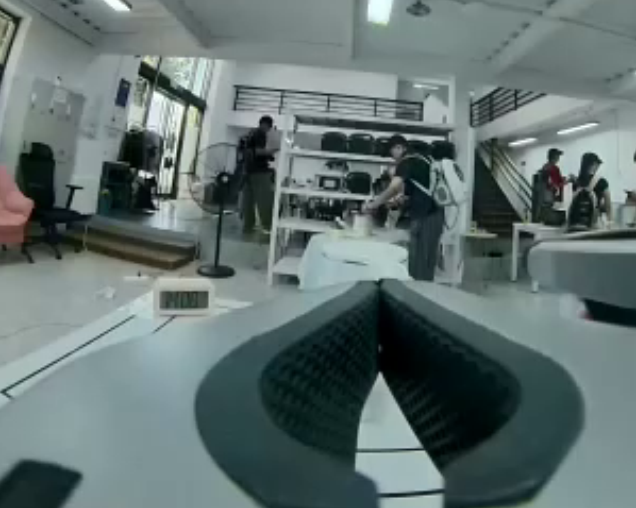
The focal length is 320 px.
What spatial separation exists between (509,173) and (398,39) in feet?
9.471

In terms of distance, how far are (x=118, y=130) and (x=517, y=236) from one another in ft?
19.213

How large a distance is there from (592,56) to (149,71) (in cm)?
641.5

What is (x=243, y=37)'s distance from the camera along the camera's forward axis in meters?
3.367

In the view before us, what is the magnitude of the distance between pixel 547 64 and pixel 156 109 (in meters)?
5.842

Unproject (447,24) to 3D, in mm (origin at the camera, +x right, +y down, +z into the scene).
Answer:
(1281, -2242, 2451)

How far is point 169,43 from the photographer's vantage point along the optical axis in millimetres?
3428

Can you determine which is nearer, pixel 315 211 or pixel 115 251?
pixel 115 251

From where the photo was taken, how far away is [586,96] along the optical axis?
300.1cm

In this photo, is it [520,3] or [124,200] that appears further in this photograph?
[124,200]

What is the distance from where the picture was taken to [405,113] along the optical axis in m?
4.487

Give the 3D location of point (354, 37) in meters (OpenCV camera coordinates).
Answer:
(0.334, -2.318, 2.913)

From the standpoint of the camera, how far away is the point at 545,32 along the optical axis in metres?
2.011

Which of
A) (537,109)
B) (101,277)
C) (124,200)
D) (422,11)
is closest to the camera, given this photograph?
(422,11)

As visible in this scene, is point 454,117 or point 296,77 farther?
point 296,77

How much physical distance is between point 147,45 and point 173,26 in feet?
1.575

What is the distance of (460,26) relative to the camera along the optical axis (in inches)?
96.03

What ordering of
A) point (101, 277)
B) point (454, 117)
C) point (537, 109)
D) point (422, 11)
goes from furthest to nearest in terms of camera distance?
point (537, 109), point (454, 117), point (101, 277), point (422, 11)

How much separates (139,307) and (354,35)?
10.777ft

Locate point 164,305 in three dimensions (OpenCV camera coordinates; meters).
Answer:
(-0.336, 0.125, 0.735)

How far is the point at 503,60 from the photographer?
2843 mm

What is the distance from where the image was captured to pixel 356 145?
3.206 metres

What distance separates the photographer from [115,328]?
25.48 inches
